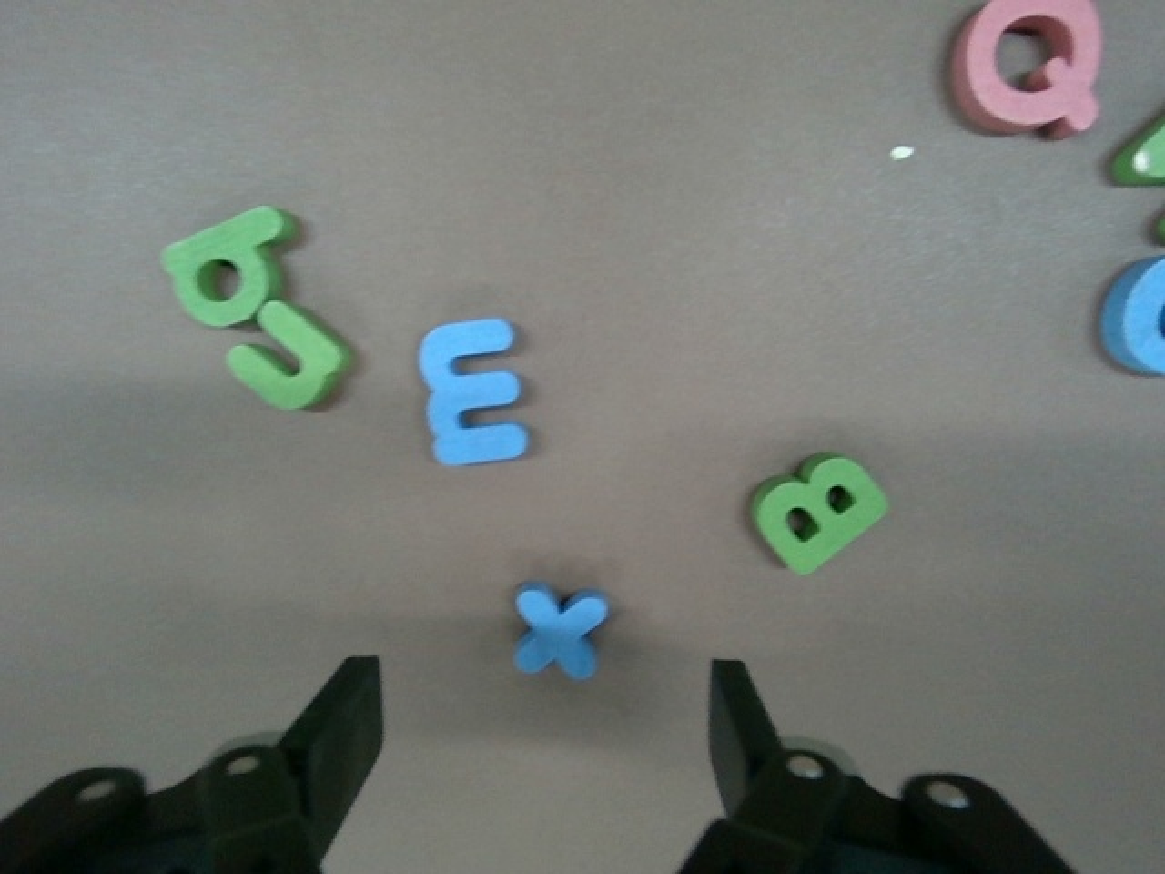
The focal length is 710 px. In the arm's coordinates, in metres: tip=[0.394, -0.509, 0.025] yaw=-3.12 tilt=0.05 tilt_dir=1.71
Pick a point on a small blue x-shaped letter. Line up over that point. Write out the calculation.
Small blue x-shaped letter: at (556, 638)
Going straight down, the gripper lands at: (549, 658)
Gap right in the picture ≈ 0.002 m
Gap up in the picture ≈ 0.006 m
Picture right, in the arm's axes = (cos(yaw), sin(yaw)) = (cos(-3.12), sin(-3.12)) = (-1.000, -0.022)
Picture up, in the arm's axes = (-sin(yaw), cos(yaw)) = (0.022, -1.000)
Move = gap right × picture right + gap up × picture up = 0.002 × (-1.000, -0.022) + 0.006 × (0.022, -1.000) = (-0.002, -0.006) m
Goal = tip + move = (0.394, -0.509) + (-0.002, -0.006) = (0.392, -0.515) m
Length of the move = √((-0.002)² + (-0.006)²) = 0.006 m
Already lined up (within 0.02 m)? 0.006 < 0.02, so yes
